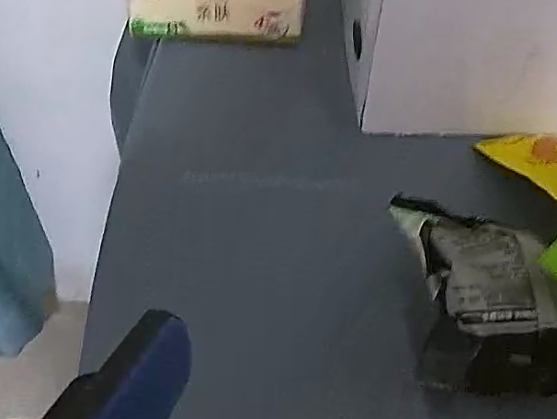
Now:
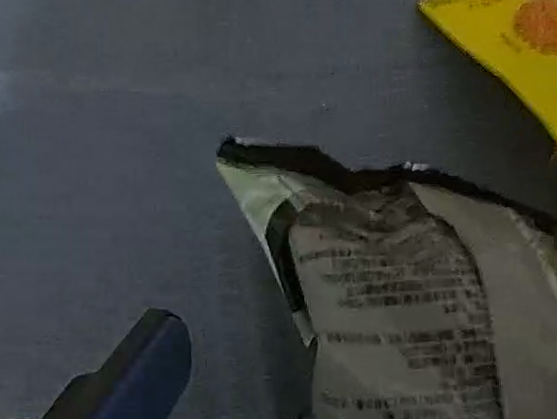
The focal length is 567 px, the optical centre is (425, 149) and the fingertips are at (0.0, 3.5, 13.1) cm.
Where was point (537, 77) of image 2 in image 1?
[543, 174]
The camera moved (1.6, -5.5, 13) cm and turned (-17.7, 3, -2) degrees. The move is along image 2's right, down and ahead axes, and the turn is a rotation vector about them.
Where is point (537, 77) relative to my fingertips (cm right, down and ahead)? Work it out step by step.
Match in image 1: (543, 174)
Lens distortion: small
With the camera's turn undone = (543, 174) rotated by (17.7, -3, 2) degrees = (518, 0)
Parallax in y = 0 - 77 = -77 px
Pixels from centre = 0 - 149 = -149 px
Depth = (focal length * move down - pixels from centre * move ahead) / parallax = (567 * (-5.5) - (-149) * 13) / (-77) = (-3118.5 - (-1937)) / (-77) = -1181.5 / (-77) = 15.3 cm
Right of the camera = (x - centre x) * depth / focal length = (537 - 425) * 15.3 / 567 = 3.0 cm
Down from the camera = (y - centre y) * depth / focal length = (77 - 149) * 15.3 / 567 = -1.9 cm
From the fingertips = (right, down, depth) - fingertips = (3.0, -1.9, 15.3) - (0.0, 3.5, 13.1) = (3.0, -5.4, 2.2) cm
Between the fingers? no
